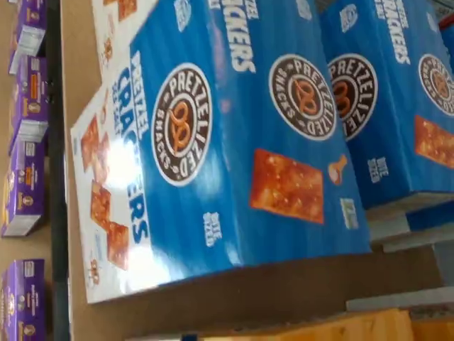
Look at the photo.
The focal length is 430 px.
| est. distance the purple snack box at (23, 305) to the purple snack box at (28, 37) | 21in |
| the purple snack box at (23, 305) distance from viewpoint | 27in |
